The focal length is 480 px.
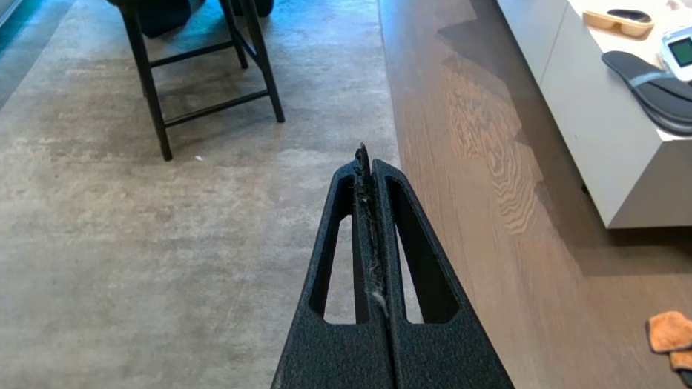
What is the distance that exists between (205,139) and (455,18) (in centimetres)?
121.1

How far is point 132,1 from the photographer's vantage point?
117.3 centimetres

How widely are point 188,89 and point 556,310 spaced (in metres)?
1.43

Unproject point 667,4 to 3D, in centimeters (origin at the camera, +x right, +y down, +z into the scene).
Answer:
(85.8, -50.8, 131.7)

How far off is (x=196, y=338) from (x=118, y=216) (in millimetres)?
487

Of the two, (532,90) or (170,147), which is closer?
(170,147)

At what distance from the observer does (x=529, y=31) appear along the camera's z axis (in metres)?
1.68

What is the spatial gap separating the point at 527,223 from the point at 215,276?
868 mm

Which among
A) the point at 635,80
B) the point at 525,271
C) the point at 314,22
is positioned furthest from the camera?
the point at 314,22

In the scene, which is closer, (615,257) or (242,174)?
(615,257)

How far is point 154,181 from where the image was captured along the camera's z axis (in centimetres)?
147.8

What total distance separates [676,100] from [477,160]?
0.59 m

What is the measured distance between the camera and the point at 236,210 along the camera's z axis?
140.2cm

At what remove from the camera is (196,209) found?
1.40 meters

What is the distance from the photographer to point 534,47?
64.59 inches

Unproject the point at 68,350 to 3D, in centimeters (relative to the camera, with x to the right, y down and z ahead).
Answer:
(-67.0, 37.6, 112.3)

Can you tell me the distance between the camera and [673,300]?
119.7cm

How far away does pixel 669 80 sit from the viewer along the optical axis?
3.432 feet

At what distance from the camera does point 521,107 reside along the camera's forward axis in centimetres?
169.3

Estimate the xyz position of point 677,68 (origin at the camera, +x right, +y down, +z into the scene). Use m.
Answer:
(0.730, -0.278, 1.085)

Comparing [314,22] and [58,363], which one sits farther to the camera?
[314,22]

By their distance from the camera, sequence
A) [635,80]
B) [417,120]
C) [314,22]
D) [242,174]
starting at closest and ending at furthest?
[635,80] < [242,174] < [417,120] < [314,22]

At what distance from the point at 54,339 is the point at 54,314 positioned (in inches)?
2.85
